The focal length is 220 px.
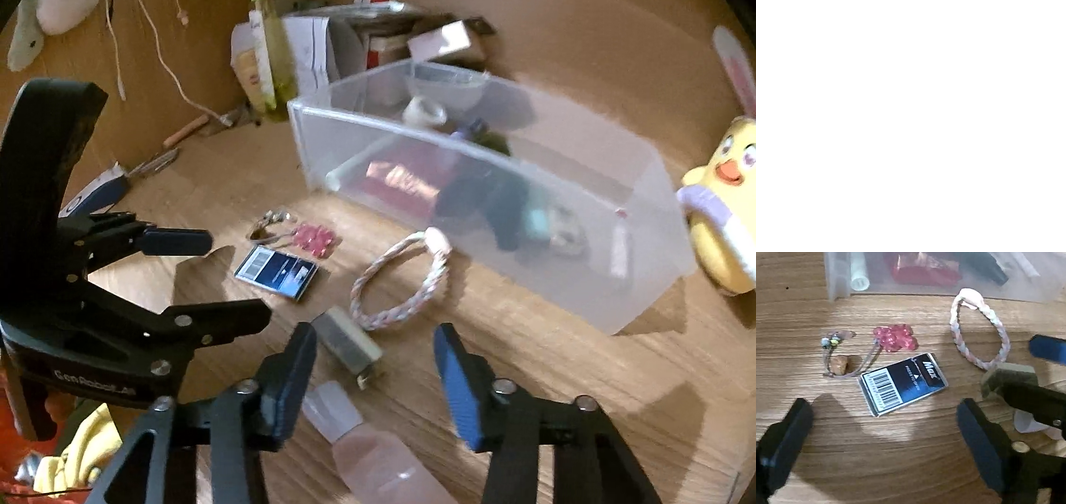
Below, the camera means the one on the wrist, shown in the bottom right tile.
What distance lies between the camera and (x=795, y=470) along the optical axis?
10.4 centimetres

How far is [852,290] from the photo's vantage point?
0.160 meters

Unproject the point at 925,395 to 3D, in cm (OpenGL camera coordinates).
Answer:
(0.9, -1.0, -13.4)

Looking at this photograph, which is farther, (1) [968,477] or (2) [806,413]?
(1) [968,477]

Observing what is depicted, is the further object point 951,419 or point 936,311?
point 936,311

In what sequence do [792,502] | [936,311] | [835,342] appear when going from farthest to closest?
[936,311] > [835,342] > [792,502]

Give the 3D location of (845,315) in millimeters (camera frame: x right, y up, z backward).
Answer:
(-49, 47, -157)

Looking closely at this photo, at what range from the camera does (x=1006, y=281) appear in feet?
0.593

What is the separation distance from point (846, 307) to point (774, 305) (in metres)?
0.060

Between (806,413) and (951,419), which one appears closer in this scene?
(806,413)

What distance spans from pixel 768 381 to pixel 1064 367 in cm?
24.9

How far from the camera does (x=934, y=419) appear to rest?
0.136m

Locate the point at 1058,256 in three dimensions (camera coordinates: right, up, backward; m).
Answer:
(0.144, 0.104, -0.153)

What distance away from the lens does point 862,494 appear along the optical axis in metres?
0.108

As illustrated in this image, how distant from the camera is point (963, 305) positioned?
188 millimetres

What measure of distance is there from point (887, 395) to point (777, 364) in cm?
7.6

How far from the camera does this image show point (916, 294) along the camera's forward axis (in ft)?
0.591

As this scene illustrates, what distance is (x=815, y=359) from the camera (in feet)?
0.447

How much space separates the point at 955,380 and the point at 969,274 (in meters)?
0.089

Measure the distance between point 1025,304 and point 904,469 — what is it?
20.6 centimetres

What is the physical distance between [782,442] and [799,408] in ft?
0.081

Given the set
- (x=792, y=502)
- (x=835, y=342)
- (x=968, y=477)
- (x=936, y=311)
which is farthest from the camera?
(x=936, y=311)

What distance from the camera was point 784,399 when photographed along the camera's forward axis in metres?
0.120
